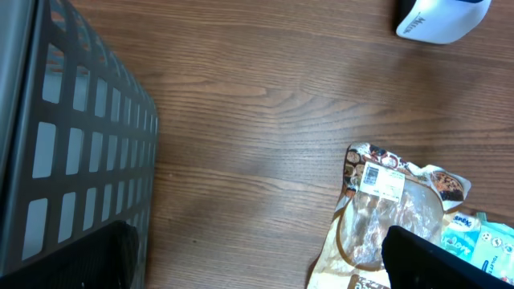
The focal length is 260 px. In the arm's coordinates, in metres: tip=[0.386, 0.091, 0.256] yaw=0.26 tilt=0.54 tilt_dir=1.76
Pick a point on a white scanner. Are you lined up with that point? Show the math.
White scanner: at (438, 21)
Going straight down, the gripper lands at: (249, 185)
Offset right in the picture ≈ 0.238 m
Offset up in the picture ≈ 0.213 m
Picture right, in the arm's axes = (cos(yaw), sin(yaw)) = (cos(0.26), sin(0.26)) = (0.966, 0.257)
Picture up, in the arm's axes = (-sin(yaw), cos(yaw)) = (-0.257, 0.966)
Move = offset right · picture right + offset up · picture up = 0.238 · (0.966, 0.257) + 0.213 · (-0.257, 0.966) = (0.175, 0.267) m
Goal = tip + move = (0.386, 0.091) + (0.175, 0.267) = (0.561, 0.358) m
Length of the move = √(0.175² + 0.267²) = 0.319 m
Lined up (within 0.02 m)? 0.319 ≥ 0.02, so no
